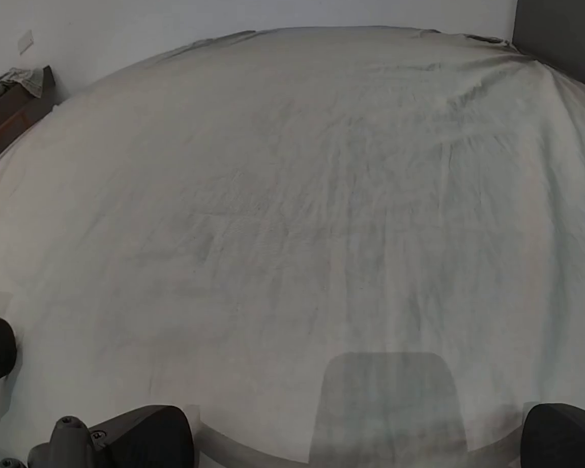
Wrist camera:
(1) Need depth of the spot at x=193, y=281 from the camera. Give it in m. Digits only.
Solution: 0.130
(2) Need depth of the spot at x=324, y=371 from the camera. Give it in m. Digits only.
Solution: 0.091
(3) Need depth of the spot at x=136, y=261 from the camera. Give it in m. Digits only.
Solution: 0.147
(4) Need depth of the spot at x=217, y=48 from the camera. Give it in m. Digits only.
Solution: 0.781
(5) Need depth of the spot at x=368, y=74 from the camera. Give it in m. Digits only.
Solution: 0.331
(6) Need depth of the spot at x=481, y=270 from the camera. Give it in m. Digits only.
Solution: 0.106
